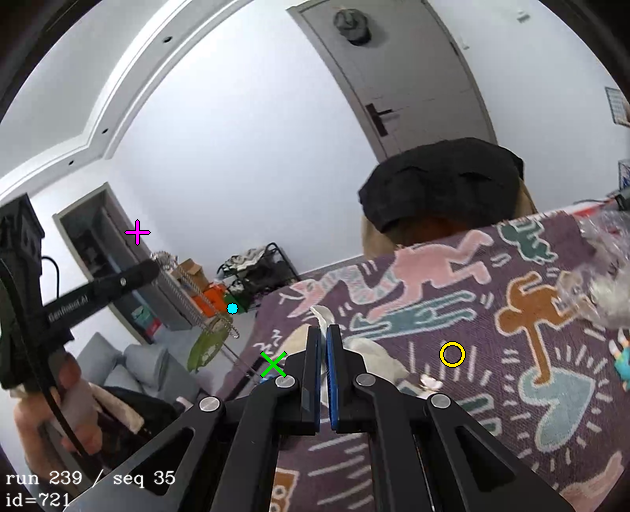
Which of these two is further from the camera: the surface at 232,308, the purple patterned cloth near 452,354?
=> The surface at 232,308.
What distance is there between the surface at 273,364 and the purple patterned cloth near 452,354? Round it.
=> About 28 cm.
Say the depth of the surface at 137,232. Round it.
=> About 217 cm.
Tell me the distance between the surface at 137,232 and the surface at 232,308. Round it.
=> About 144 cm.
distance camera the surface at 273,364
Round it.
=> About 38 cm.
